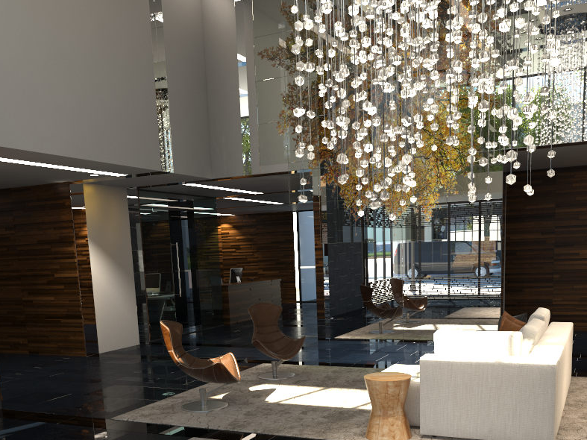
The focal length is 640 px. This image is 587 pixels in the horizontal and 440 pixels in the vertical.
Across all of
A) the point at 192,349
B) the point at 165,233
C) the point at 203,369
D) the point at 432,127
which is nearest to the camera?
the point at 432,127

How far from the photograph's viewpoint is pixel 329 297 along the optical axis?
10.1 metres

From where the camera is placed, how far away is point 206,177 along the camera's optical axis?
10872mm

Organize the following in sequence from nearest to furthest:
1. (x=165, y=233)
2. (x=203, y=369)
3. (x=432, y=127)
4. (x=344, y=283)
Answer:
(x=432, y=127) → (x=203, y=369) → (x=344, y=283) → (x=165, y=233)

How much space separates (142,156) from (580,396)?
6475 mm

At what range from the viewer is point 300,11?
369 inches

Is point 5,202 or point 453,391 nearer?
point 453,391

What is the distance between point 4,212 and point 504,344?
29.7 feet

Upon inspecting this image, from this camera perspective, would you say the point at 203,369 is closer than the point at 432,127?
No

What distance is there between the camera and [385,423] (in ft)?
16.4

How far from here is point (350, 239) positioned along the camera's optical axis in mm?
8971

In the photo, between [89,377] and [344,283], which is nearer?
[89,377]

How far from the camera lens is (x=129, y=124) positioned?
30.4 ft

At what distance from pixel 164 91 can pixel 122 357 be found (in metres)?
4.08

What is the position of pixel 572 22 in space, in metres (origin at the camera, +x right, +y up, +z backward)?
(3.48, 2.38, -8.78)

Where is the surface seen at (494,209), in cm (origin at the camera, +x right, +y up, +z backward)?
(276, 13, -906)

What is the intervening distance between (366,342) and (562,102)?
4160 mm

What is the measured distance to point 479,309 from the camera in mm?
9073

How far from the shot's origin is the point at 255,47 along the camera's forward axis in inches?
381

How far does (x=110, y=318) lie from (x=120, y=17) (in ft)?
15.4

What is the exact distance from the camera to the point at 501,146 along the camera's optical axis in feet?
29.7

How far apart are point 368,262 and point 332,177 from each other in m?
1.51

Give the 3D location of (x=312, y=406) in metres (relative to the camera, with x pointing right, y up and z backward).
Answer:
(0.20, -1.86, -6.27)
